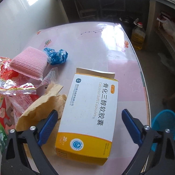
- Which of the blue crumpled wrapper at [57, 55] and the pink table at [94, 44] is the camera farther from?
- the pink table
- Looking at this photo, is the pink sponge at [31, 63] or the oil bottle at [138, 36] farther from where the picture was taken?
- the oil bottle
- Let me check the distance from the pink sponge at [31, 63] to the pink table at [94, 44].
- 6.9 inches
